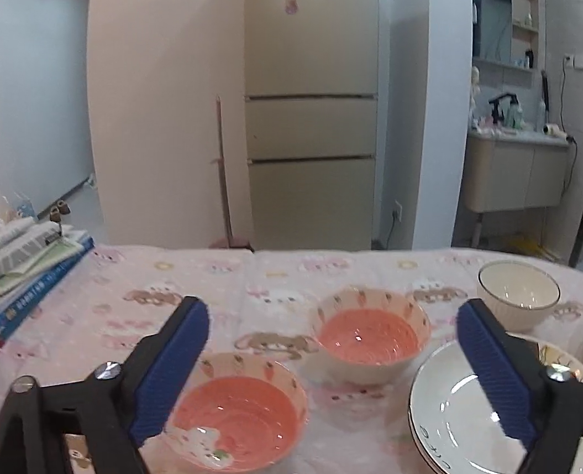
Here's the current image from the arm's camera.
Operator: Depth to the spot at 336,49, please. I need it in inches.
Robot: The depth is 44.4 inches.
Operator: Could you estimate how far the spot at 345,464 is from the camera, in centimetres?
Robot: Close to 23.8 centimetres.
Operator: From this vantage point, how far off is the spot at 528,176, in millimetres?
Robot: Close to 1508 millimetres.
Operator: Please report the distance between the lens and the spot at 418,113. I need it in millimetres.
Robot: Roughly 1396 millimetres.
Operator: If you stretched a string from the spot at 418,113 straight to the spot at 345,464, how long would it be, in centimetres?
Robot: 148.2 centimetres
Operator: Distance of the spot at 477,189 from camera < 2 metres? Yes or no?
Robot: yes
